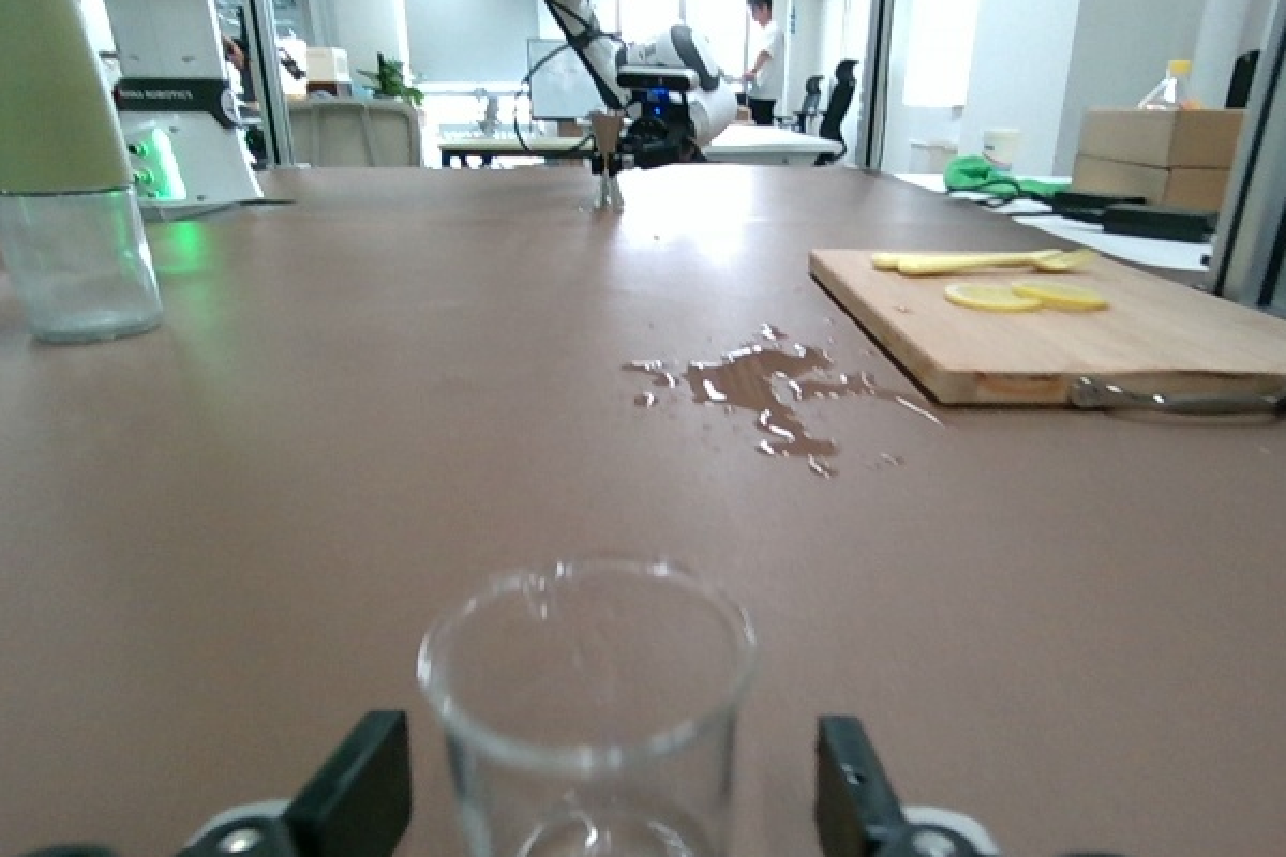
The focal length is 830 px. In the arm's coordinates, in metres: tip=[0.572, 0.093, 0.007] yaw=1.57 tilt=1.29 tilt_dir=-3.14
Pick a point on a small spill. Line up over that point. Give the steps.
Small spill: at (751, 378)
Spot straight below the gripper: (619, 757)
Gap right in the image ≈ 0.053 m
Gap up in the image ≈ 0.277 m
Image right, in the arm's axes = (cos(yaw), sin(yaw)) = (cos(1.57), sin(1.57)) = (0.001, 1.000)
Image up, in the arm's axes = (-sin(yaw), cos(yaw)) = (-1.000, 0.001)
Move = gap right * image right + gap up * image up = 0.053 * (0.001, 1.000) + 0.277 * (-1.000, 0.001) = (-0.277, 0.053) m
New position = tip + move = (0.572, 0.093) + (-0.277, 0.053) = (0.295, 0.146) m
Distance to move = sqrt((-0.277)^2 + 0.053^2) = 0.282 m
Already lined up (within 0.02 m)? 0.282 >= 0.02, so no
